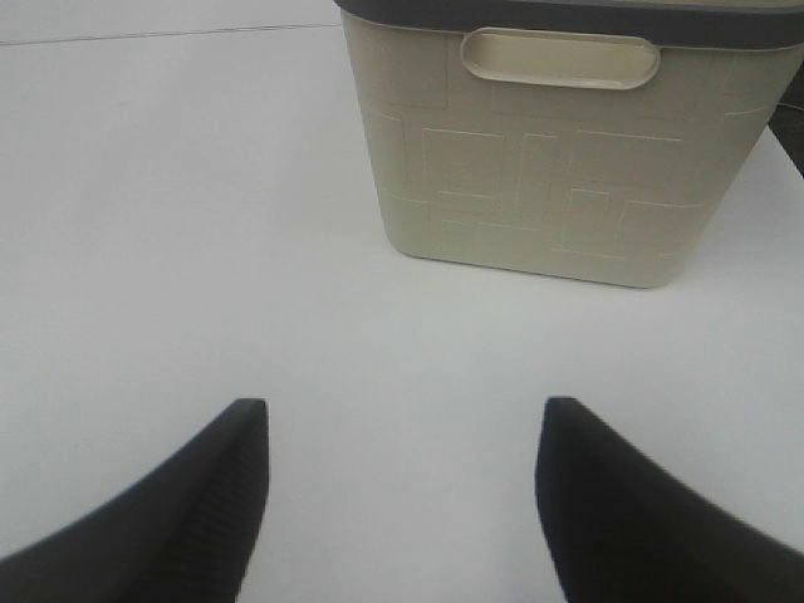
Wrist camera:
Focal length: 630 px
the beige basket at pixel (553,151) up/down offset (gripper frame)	Up 14mm
